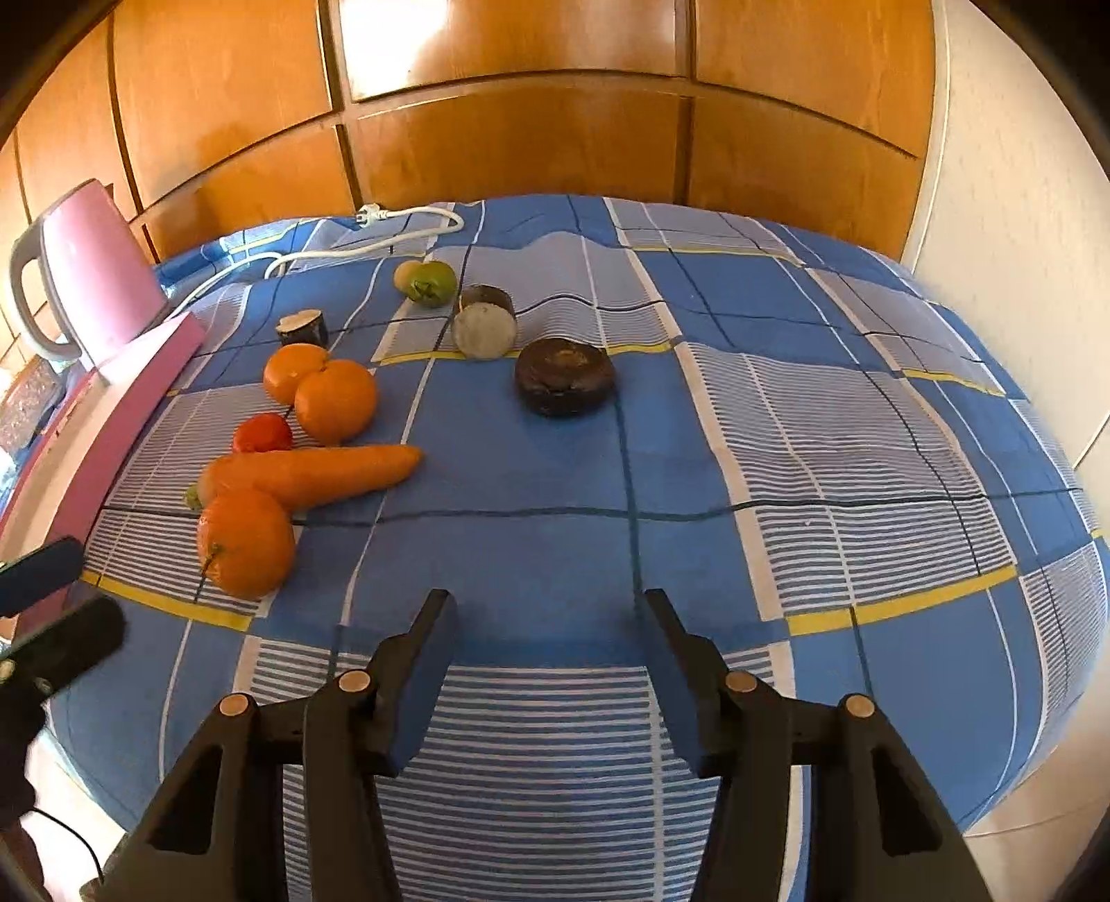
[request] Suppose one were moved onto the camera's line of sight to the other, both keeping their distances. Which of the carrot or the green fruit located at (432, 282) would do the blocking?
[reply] The carrot.
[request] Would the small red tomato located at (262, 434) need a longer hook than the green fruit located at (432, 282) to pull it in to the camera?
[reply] No.
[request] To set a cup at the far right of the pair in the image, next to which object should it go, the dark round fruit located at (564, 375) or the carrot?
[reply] The dark round fruit.
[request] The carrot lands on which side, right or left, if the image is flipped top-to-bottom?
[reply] Left.
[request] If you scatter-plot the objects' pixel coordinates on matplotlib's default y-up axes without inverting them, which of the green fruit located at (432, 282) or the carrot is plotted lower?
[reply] The green fruit.
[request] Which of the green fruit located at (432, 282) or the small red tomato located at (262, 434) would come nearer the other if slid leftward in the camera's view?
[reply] The green fruit.
